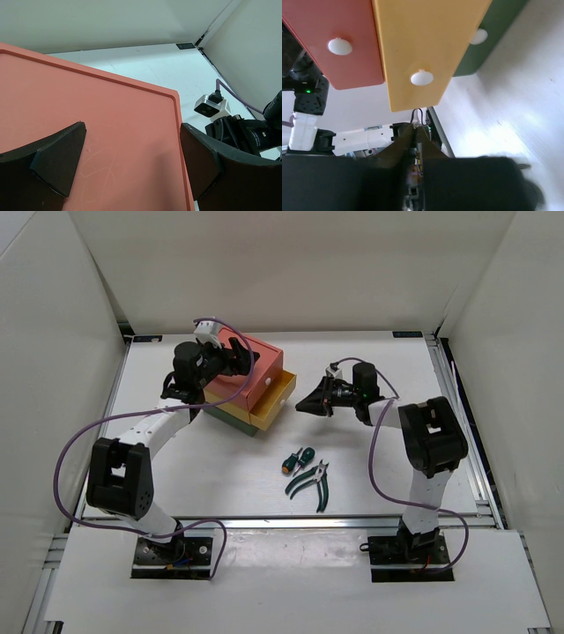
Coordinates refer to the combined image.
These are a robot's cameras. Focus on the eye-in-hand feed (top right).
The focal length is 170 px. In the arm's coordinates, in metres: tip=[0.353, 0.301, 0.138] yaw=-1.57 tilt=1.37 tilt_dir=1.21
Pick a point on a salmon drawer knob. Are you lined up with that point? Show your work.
Salmon drawer knob: pixel (339, 46)
Spot straight below the gripper: (539, 112)
Offset right in the image ≈ -0.068 m
Offset up in the image ≈ 0.057 m
Image right, in the arm's axes = (cos(yaw), sin(yaw)) = (cos(-1.57), sin(-1.57)) = (0.001, -1.000)
Image up, in the arm's axes = (-sin(yaw), cos(yaw)) = (1.000, 0.001)
Move = offset right × image right + offset up × image up = -0.068 × (0.001, -1.000) + 0.057 × (1.000, 0.001) = (0.057, 0.068) m
New position = tip + move = (0.353, 0.301) + (0.057, 0.068) = (0.410, 0.369) m
Distance to move = √(0.057² + 0.068²) = 0.089 m
Lined up (within 0.02 m)? 0.089 ≥ 0.02, so no
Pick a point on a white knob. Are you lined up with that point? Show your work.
White knob: pixel (421, 77)
Spot straight below the gripper: (539, 112)
Offset right in the image ≈ -0.031 m
Offset up in the image ≈ 0.032 m
Image right, in the arm's axes = (cos(yaw), sin(yaw)) = (cos(-1.57), sin(-1.57)) = (0.001, -1.000)
Image up, in the arm's axes = (-sin(yaw), cos(yaw)) = (1.000, 0.001)
Move = offset right × image right + offset up × image up = -0.031 × (0.001, -1.000) + 0.032 × (1.000, 0.001) = (0.032, 0.031) m
New position = tip + move = (0.353, 0.301) + (0.032, 0.031) = (0.385, 0.332) m
Distance to move = √(0.032² + 0.031²) = 0.045 m
Lined up (within 0.02 m)? 0.045 ≥ 0.02, so no
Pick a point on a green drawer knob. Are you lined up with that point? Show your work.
Green drawer knob: pixel (479, 35)
Spot straight below the gripper: (539, 112)
Offset right in the image ≈ -0.067 m
Offset up in the image ≈ 0.064 m
Image right, in the arm's axes = (cos(yaw), sin(yaw)) = (cos(-1.57), sin(-1.57)) = (0.001, -1.000)
Image up, in the arm's axes = (-sin(yaw), cos(yaw)) = (1.000, 0.001)
Move = offset right × image right + offset up × image up = -0.067 × (0.001, -1.000) + 0.064 × (1.000, 0.001) = (0.064, 0.067) m
New position = tip + move = (0.353, 0.301) + (0.064, 0.067) = (0.417, 0.368) m
Distance to move = √(0.064² + 0.067²) = 0.093 m
Lined up (within 0.02 m)? 0.093 ≥ 0.02, so no
